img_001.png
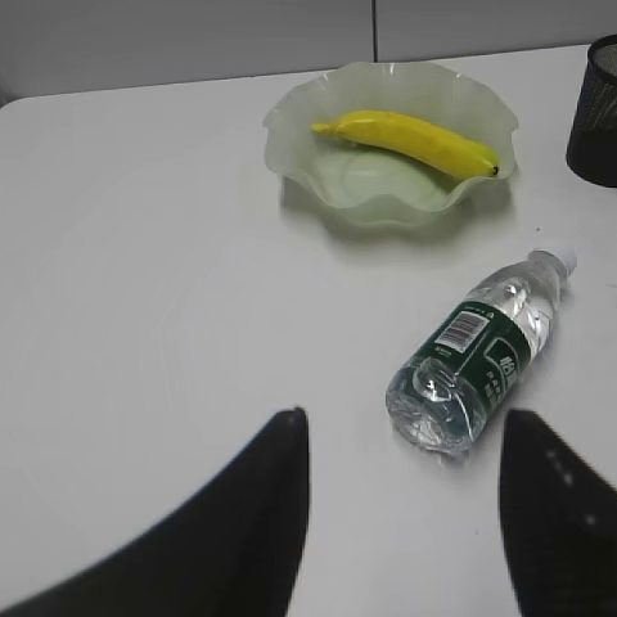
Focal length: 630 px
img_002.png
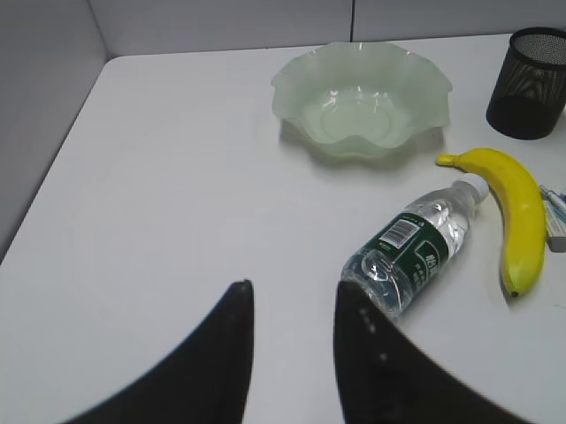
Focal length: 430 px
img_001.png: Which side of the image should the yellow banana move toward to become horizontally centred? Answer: Left.
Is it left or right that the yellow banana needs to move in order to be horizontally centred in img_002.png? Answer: Left.
